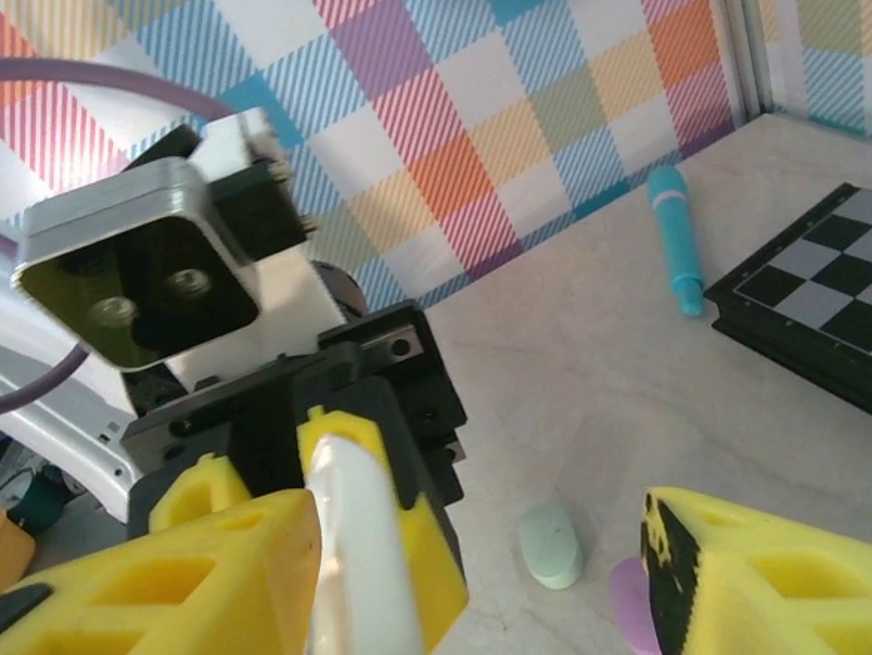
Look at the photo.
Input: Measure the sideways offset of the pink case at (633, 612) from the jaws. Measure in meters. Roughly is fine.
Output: Should be 0.10m right.
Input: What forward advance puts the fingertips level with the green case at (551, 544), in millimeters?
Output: About 229mm, forward only.
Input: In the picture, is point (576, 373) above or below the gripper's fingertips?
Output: In the picture, point (576, 373) is above the gripper's fingertips.
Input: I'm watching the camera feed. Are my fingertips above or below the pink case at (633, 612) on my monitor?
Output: The fingertips appear above the pink case at (633, 612) in the shot.
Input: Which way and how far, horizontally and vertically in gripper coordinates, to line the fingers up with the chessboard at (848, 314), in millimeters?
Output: Shift 279mm right and 128mm down.
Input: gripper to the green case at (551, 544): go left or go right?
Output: Right for the green case at (551, 544).
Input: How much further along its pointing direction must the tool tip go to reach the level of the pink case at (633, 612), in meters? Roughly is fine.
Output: 0.17m ahead.
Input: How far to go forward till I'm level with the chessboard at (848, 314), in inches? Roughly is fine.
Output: That'd be 12in.
